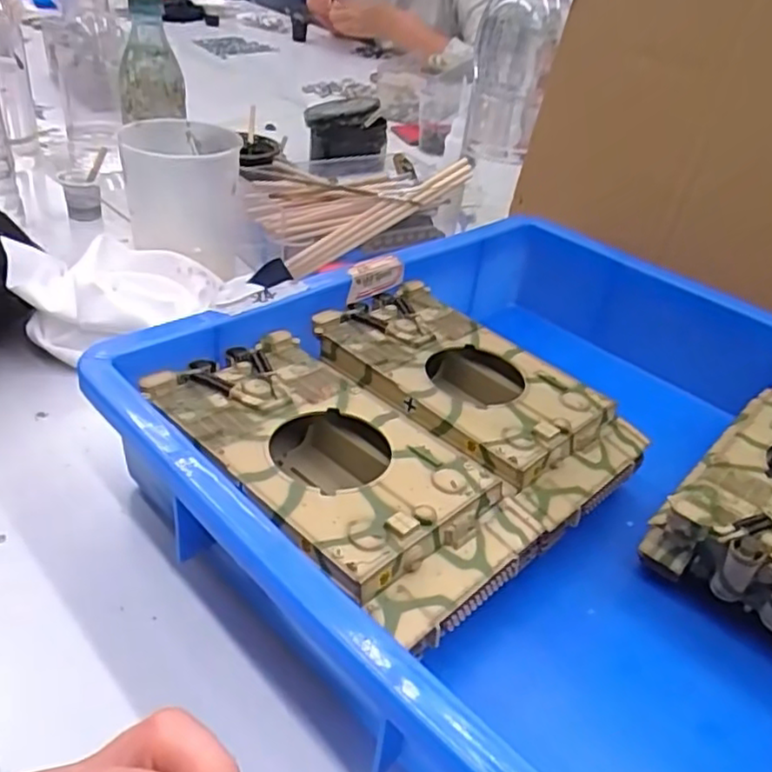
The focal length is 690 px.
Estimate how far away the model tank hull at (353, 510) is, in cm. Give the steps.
Endpoints: (157, 373), (436, 642)
Real span ≈ 18.3 cm
Span in pixels = √((436 − 157)² + (642 − 373)²) = 388 px
Distance = focal length × real span ÷ span in pixels = 690 × 18.3 ÷ 388 = 32.5 cm
